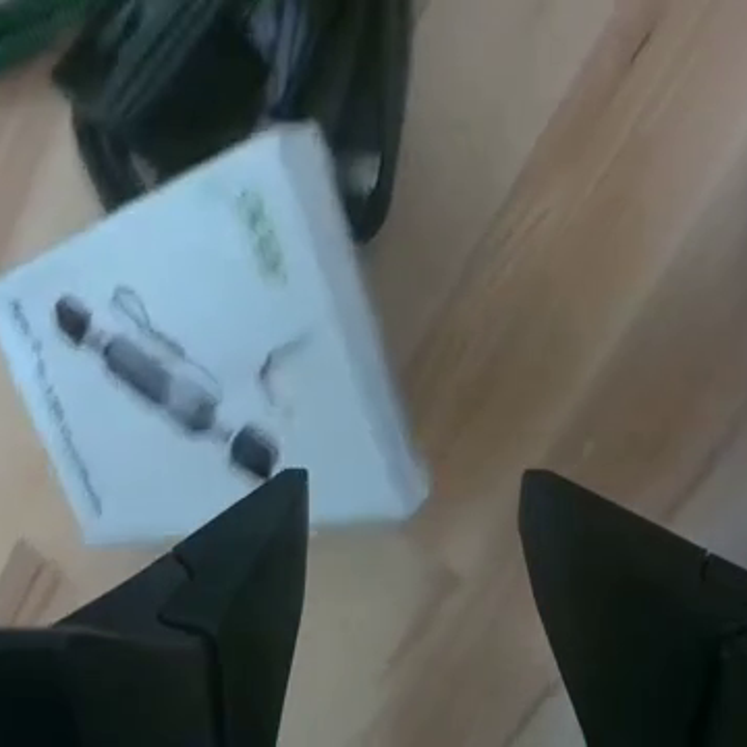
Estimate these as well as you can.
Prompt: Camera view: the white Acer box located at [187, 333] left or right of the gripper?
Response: left

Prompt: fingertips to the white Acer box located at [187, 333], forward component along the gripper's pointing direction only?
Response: 54 mm

